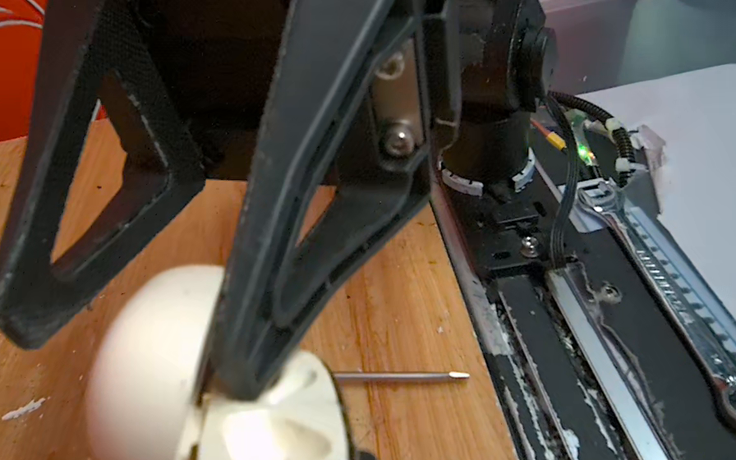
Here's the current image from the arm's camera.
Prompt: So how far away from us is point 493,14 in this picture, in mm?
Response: 336 millimeters

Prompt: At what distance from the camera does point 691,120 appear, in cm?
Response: 47.4 centimeters

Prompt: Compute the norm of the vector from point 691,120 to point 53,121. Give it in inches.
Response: 19.1 inches

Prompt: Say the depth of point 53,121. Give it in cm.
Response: 10.7 centimeters

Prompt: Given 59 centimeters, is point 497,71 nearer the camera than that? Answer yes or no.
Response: yes

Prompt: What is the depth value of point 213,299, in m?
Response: 0.087 meters

